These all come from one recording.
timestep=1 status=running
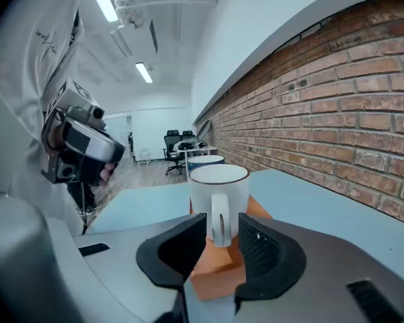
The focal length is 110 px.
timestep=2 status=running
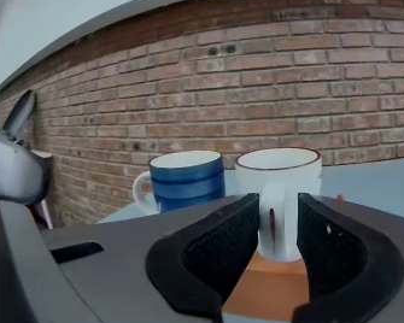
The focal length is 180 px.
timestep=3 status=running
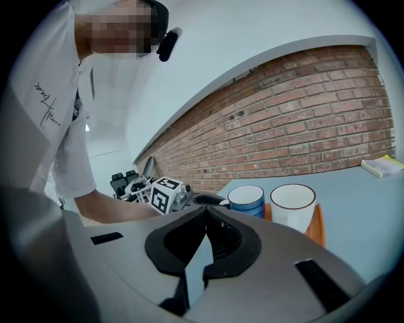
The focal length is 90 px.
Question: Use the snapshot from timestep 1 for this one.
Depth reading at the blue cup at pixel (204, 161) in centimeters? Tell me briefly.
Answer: 22cm, roughly.

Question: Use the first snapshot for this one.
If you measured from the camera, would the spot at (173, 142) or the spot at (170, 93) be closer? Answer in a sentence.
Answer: The spot at (173, 142) is the nearer one.

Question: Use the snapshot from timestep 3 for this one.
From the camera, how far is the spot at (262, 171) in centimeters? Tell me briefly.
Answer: Estimated at 55cm.

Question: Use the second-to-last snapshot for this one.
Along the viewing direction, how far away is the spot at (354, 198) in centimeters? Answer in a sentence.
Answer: The depth is 31cm.

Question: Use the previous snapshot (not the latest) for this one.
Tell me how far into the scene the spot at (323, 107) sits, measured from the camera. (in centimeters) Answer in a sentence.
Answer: I'd say 47cm.

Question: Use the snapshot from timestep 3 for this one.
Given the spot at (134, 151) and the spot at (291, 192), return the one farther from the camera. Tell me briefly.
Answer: The spot at (134, 151), I'd say.

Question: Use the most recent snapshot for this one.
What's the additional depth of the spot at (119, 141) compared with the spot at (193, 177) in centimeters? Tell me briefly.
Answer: by 194cm

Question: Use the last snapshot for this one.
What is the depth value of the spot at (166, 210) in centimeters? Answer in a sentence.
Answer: I'd estimate 19cm.

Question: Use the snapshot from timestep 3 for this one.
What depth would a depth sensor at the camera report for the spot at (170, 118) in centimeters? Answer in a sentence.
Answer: Its depth is about 82cm.

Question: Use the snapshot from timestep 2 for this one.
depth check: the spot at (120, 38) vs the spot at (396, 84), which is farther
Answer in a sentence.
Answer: The farther one is the spot at (120, 38).

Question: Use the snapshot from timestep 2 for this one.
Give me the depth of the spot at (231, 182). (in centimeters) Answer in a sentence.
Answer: The spot at (231, 182) sits about 55cm away.

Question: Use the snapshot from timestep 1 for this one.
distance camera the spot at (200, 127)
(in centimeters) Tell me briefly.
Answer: About 318cm from the camera.

